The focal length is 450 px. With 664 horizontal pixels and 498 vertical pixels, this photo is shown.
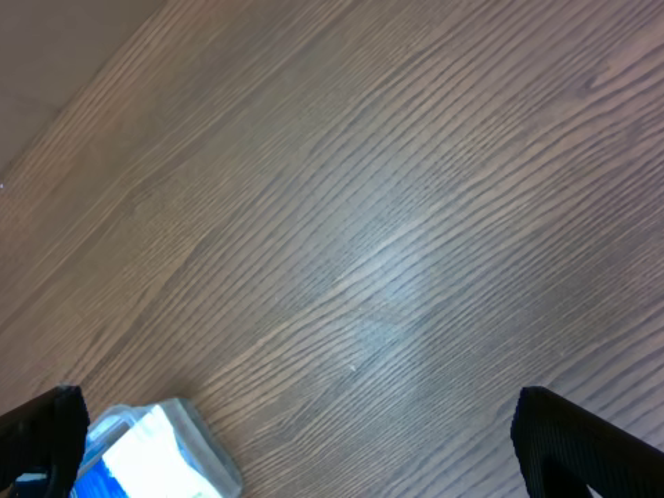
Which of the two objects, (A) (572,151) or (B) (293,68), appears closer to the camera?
(A) (572,151)

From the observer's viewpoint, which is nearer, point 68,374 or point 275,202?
point 275,202

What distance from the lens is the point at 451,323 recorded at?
394 mm

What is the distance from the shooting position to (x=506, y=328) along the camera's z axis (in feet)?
1.258

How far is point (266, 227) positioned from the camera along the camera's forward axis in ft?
1.447

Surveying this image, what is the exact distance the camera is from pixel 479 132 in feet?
1.313

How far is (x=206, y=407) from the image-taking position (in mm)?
442

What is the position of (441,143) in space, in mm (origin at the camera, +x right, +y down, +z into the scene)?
(97, -94, 407)

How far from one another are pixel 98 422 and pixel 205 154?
27.5 cm

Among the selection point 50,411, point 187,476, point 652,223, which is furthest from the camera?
point 187,476

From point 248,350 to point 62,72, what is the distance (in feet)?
1.222

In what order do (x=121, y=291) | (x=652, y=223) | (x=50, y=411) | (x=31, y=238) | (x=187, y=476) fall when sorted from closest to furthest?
1. (x=50, y=411)
2. (x=652, y=223)
3. (x=187, y=476)
4. (x=121, y=291)
5. (x=31, y=238)

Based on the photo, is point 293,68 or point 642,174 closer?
point 642,174

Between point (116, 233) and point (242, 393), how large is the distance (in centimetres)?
22.7

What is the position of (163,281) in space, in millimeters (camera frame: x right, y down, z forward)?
(-179, 35, 464)

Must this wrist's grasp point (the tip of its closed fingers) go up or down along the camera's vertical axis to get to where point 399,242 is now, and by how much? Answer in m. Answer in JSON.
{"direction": "up", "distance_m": 0.040}

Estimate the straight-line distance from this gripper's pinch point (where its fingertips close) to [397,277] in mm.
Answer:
320

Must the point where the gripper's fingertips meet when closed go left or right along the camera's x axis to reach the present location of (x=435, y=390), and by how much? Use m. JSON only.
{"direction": "right", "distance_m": 0.096}

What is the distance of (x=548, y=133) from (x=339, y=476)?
1.141ft

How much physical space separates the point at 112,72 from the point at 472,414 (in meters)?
0.521

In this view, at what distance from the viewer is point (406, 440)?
0.395 m

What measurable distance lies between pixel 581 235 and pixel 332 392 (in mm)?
247

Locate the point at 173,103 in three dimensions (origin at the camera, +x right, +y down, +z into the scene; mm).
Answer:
(-174, -160, 478)

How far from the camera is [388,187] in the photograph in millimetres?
416

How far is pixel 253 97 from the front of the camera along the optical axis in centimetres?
45.5

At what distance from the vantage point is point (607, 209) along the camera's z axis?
37.3 centimetres

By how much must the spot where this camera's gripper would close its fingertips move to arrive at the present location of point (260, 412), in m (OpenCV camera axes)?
(-0.061, 0.123, 0.333)
